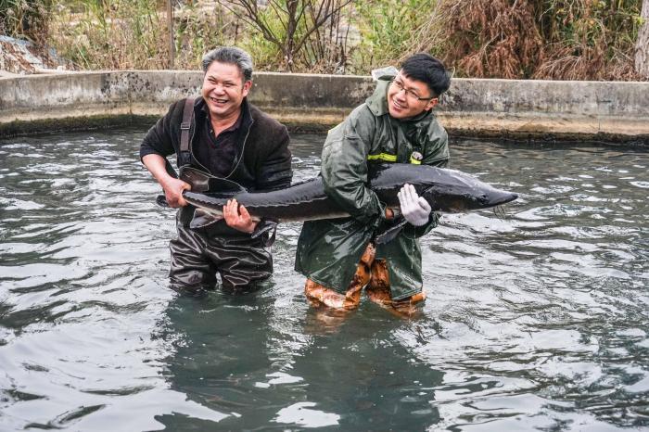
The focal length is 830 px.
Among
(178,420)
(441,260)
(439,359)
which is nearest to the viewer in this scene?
(178,420)

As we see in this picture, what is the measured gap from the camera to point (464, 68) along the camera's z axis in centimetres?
1403

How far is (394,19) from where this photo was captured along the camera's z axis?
1526 cm

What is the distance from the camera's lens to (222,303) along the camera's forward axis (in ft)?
20.2

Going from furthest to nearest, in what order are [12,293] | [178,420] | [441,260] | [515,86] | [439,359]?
[515,86], [441,260], [12,293], [439,359], [178,420]

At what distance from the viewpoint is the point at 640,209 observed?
344 inches

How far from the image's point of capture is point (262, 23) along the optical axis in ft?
48.6

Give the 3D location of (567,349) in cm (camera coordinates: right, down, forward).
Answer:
(159, 87, 545)

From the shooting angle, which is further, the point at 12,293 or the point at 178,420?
the point at 12,293

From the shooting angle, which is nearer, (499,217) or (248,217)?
(248,217)

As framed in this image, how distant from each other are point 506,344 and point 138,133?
8505mm

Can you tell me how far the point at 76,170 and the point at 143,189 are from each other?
1281mm

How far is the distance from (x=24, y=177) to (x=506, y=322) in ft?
20.7

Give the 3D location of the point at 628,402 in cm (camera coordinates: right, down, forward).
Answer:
(171, 105, 468)

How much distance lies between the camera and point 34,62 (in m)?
15.2

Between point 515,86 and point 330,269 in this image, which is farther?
point 515,86

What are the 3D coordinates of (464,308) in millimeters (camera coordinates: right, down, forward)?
(1051, 695, 6277)

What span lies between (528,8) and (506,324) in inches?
366

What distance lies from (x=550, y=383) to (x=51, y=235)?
4.87 metres

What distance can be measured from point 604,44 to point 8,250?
10309 mm

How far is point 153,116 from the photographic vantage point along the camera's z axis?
43.7 feet

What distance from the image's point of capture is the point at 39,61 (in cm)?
1557

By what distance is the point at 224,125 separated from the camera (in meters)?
5.70
